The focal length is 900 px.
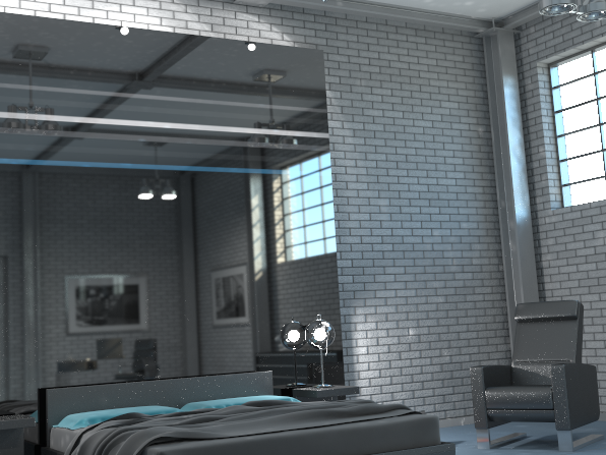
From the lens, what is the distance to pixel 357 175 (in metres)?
8.42

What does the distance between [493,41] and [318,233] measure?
119 inches

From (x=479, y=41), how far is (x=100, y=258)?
4.73 meters

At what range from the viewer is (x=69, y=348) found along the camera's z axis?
6736mm

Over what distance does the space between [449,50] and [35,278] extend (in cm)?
482

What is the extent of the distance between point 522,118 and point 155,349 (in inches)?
179

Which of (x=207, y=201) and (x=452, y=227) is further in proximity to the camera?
(x=452, y=227)

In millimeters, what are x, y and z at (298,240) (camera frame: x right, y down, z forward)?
(-40, 113, 7835)

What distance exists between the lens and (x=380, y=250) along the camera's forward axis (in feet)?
27.7

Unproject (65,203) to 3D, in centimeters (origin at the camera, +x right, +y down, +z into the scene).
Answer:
(-181, -19, 686)

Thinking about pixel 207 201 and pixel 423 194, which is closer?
pixel 207 201

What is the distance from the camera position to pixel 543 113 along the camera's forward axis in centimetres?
902

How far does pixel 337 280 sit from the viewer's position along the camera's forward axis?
26.2ft

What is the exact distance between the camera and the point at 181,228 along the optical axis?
730cm

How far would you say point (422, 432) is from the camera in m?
5.41

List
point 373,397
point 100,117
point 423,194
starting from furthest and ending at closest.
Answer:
point 423,194
point 373,397
point 100,117

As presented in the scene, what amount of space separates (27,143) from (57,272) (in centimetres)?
100

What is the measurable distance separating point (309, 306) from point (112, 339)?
177 cm

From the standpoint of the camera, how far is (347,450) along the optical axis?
5136mm

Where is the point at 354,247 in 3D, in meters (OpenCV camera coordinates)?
(0.47, 0.18, 8.30)

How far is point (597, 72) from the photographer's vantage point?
8627 mm

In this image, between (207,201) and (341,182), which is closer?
(207,201)

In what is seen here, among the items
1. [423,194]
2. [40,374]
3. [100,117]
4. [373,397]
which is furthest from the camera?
[423,194]
